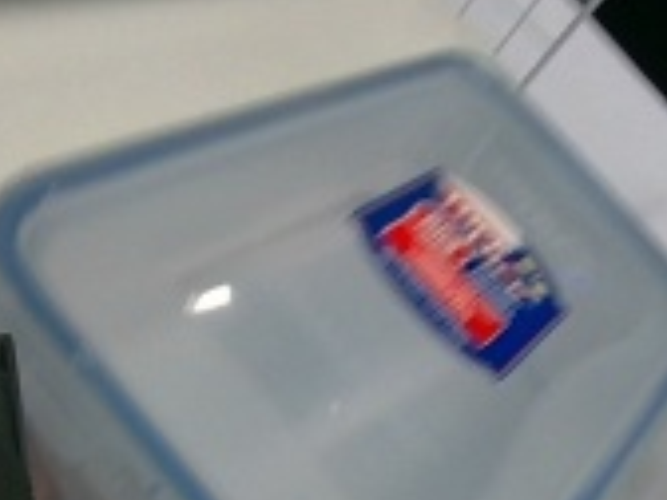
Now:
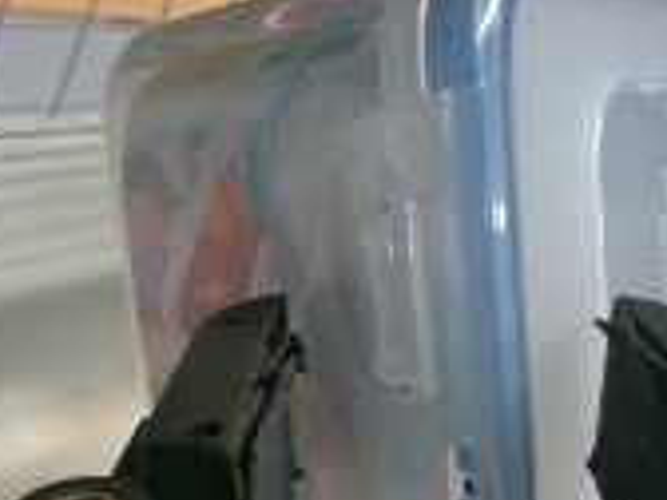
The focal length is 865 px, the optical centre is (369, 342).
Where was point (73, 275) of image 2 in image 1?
out of view
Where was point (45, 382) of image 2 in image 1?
out of view
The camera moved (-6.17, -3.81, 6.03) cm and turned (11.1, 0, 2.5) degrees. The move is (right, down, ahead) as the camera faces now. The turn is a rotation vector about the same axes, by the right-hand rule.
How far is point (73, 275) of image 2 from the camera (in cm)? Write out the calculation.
Same point in image 1: out of view, so can't triangulate
Estimated depth ≈ 20.3 cm
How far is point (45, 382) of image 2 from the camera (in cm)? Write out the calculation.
Same point in image 1: out of view, so can't triangulate
Estimated depth ≈ 17.7 cm
